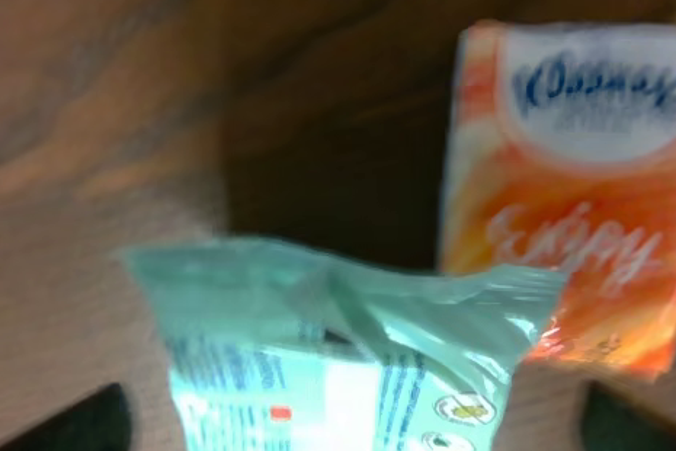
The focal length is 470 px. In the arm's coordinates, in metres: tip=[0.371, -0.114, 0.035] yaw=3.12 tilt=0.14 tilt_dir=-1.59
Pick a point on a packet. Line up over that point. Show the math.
Packet: at (595, 109)
Going straight down, the gripper lands at: (348, 326)
Error right in the picture ~ 0.045 m
Error up in the picture ~ 0.061 m
Picture right, in the arm's axes = (cos(yaw), sin(yaw)) = (cos(3.12), sin(3.12)) = (-1.000, 0.022)
Picture up, in the arm's axes = (-sin(yaw), cos(yaw)) = (-0.022, -1.000)
Move = error right * picture right + error up * picture up = 0.045 * (-1.000, 0.022) + 0.061 * (-0.022, -1.000) = (-0.046, -0.060) m
Target = tip + move = (0.371, -0.114) + (-0.046, -0.060) = (0.325, -0.174) m
Distance to move = sqrt((-0.046)**2 + (-0.060)**2) = 0.076 m
Lined up before moving (within 0.02 m)? 0.076 >= 0.02, so no
